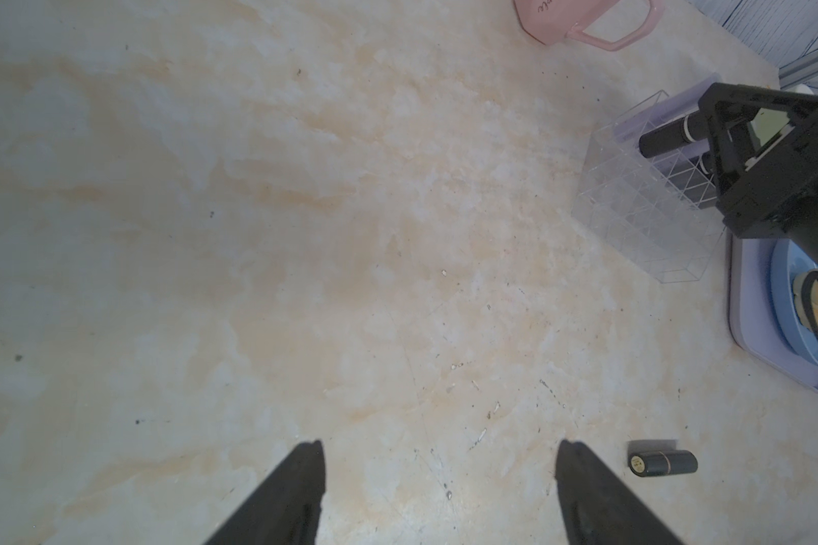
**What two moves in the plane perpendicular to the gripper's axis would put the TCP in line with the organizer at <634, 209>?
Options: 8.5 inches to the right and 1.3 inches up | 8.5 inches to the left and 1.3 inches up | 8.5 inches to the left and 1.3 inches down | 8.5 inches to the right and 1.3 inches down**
8.5 inches to the right and 1.3 inches down

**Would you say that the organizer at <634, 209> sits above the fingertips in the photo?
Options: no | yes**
yes

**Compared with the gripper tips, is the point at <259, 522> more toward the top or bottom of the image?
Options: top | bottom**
bottom

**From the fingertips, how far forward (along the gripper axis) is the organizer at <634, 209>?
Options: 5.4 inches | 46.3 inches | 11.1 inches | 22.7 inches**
11.1 inches

